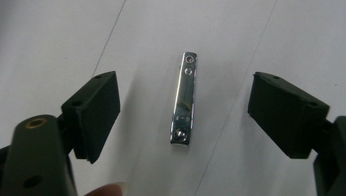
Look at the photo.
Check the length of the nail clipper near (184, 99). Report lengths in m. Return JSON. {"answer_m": 0.057}
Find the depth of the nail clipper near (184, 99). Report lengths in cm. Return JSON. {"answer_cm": 10.7}
